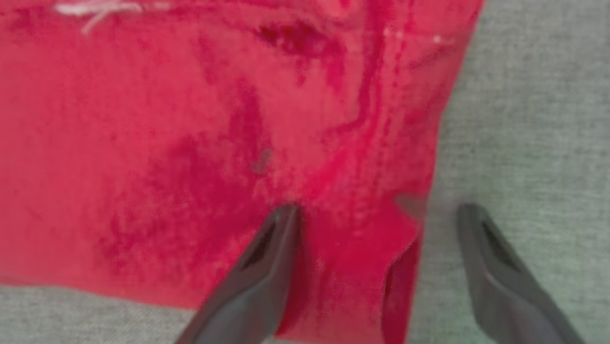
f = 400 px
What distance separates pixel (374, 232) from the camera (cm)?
The camera is 9.1 cm from pixel (374, 232).
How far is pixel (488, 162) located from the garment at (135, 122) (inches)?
Somewhere around 3.4 in.
